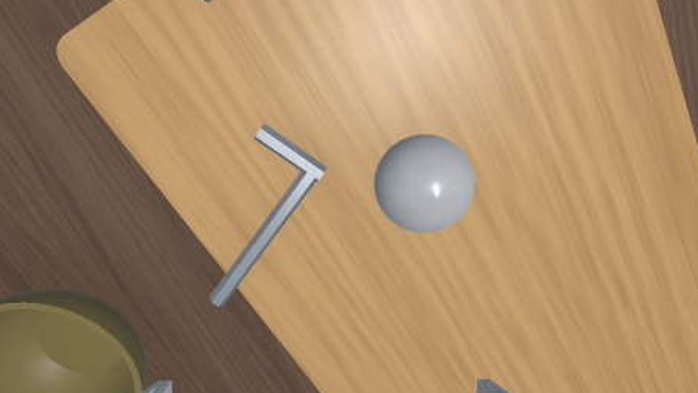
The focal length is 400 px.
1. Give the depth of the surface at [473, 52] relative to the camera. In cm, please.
Approx. 16.8 cm.
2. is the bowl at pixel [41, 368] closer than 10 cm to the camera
No.
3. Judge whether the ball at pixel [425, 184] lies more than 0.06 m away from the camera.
Yes.
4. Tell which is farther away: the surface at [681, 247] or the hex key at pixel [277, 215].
The surface at [681, 247].
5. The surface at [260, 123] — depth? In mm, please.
Approx. 168 mm.
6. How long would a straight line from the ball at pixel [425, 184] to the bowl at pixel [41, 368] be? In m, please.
Approx. 0.206 m.
